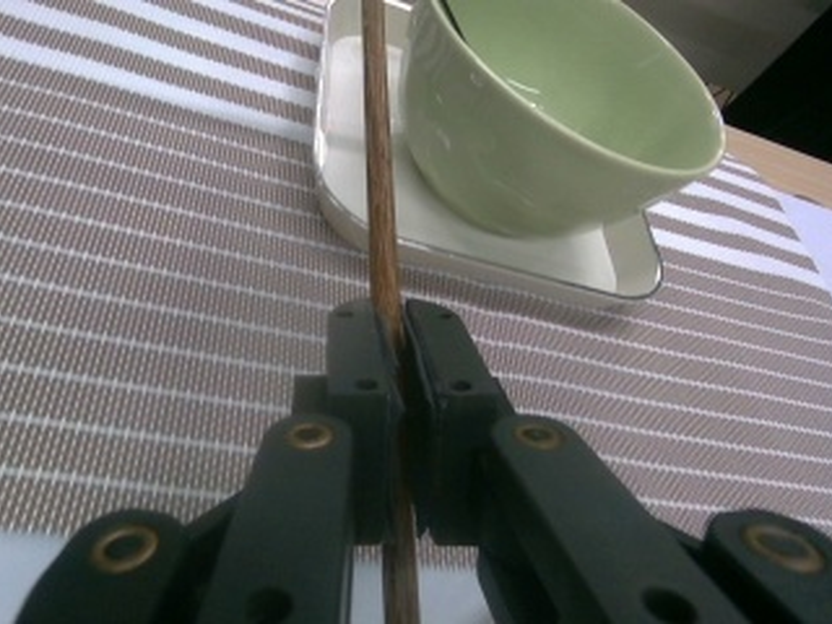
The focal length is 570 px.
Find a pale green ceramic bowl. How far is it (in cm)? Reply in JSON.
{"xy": [570, 165], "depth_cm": 16.9}
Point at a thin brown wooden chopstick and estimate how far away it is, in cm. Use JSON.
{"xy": [399, 552], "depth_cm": 8.4}
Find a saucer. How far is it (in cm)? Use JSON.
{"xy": [594, 266], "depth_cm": 23.9}
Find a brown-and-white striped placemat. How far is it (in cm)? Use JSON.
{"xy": [74, 269], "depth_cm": 16.4}
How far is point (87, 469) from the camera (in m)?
0.137
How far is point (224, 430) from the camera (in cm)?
15.4
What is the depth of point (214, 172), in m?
0.201
